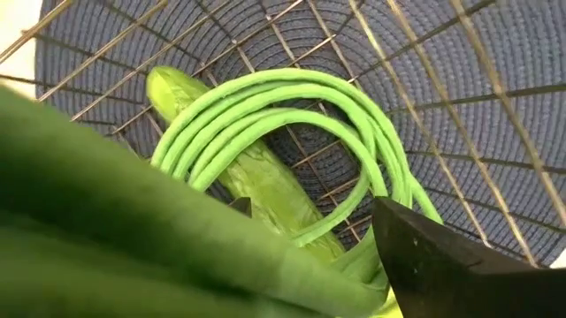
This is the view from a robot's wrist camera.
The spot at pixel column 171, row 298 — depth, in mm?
46
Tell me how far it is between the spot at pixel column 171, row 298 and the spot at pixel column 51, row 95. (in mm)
221
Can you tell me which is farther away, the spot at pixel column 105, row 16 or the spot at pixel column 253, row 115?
spot at pixel column 105, row 16
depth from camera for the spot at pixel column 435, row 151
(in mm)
188
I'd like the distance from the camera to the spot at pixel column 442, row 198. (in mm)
194
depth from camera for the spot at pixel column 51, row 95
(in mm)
198
